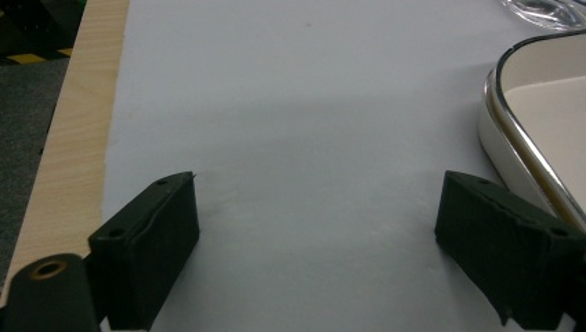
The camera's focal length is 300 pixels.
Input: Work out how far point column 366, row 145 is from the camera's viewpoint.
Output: 4.7 in.
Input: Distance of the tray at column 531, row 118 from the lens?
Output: 4.7 in.
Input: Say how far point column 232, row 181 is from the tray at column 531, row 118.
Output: 4.7 in.
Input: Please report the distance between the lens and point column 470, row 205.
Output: 2.9 in.
